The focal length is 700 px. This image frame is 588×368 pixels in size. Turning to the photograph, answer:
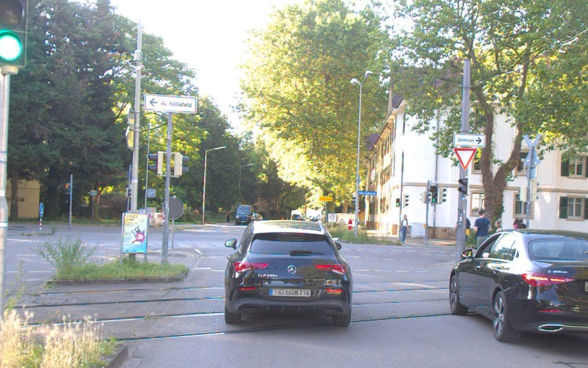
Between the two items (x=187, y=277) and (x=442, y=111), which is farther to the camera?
(x=442, y=111)

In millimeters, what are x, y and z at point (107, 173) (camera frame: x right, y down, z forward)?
(-14089, -792, 52843)

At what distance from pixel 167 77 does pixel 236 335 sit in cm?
5292

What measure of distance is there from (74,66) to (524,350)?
4693 cm

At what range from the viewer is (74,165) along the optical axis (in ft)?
167

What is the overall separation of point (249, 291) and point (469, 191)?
44.3m

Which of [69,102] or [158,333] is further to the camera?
[69,102]

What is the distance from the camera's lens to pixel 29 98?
47.9 meters

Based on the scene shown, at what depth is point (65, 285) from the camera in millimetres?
13568

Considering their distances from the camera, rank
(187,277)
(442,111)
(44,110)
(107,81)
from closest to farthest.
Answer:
(187,277) < (442,111) < (44,110) < (107,81)

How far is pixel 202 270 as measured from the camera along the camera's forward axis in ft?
57.0

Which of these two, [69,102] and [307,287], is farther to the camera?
[69,102]

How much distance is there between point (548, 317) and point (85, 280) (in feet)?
30.2

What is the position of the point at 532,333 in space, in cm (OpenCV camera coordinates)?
(291, 173, 836)

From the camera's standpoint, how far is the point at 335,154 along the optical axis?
5531 centimetres

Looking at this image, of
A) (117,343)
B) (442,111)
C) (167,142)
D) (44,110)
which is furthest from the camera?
(167,142)

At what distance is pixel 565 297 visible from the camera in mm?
7688

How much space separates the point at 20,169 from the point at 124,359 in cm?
5153

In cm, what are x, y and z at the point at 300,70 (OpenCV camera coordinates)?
(55, -873, 5657)

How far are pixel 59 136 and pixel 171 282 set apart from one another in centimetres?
4659

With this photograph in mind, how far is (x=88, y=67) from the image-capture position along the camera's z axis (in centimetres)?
5304

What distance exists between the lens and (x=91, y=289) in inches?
513

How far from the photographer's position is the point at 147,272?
587 inches
